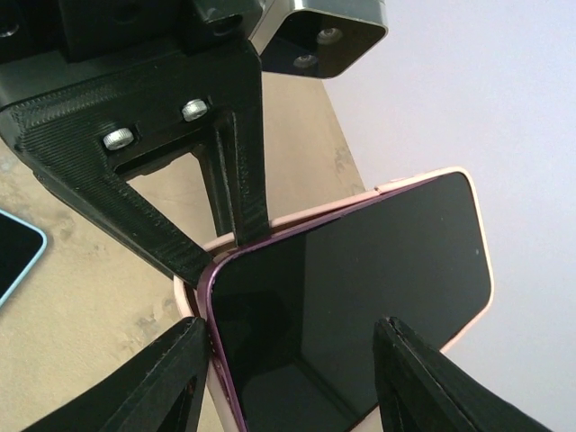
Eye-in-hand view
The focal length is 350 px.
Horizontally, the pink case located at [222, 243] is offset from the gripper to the left.
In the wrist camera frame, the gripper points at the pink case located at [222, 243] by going up.
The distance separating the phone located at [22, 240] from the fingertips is 307 mm.
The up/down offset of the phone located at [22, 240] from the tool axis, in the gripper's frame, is 80 mm down.
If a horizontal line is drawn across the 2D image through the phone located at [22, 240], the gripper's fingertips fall below it.
